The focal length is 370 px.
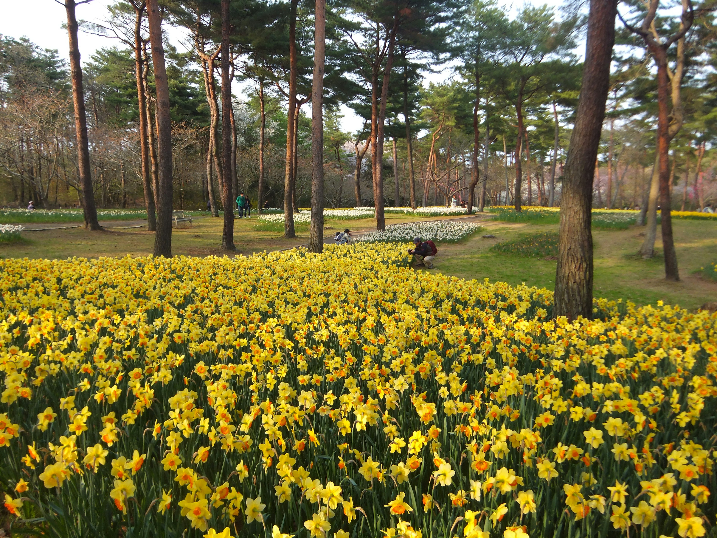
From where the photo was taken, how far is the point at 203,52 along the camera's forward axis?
1922cm

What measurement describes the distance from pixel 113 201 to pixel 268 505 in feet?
158

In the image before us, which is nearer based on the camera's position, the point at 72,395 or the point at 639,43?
the point at 72,395

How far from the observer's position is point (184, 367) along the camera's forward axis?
9.46ft

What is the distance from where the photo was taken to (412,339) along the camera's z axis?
3.33 meters

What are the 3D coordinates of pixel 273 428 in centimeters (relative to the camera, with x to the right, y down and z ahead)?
(-41, 77, 177)

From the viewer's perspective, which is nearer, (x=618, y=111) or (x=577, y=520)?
(x=577, y=520)

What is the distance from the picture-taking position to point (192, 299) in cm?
500

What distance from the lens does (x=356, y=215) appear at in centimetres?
2445

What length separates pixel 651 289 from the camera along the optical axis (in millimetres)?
8492

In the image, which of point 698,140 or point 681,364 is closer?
point 681,364

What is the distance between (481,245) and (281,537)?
1408 centimetres

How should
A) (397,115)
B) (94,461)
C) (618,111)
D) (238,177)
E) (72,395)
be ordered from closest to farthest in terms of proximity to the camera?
(94,461) < (72,395) < (618,111) < (397,115) < (238,177)

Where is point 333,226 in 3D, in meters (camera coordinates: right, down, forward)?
(-1.37, -2.35, 20.38)

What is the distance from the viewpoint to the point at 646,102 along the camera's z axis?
48.2 feet

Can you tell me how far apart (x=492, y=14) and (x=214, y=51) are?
16.3 metres

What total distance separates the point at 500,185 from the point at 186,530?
65.4 metres

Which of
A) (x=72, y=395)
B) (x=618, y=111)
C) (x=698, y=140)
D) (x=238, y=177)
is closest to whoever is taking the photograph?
(x=72, y=395)

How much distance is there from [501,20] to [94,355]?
86.7ft

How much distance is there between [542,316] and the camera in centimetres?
425

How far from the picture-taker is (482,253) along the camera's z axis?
12.7 meters

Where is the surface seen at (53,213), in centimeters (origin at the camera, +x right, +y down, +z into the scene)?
(-1695, -311, 2041)

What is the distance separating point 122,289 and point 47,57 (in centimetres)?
3944
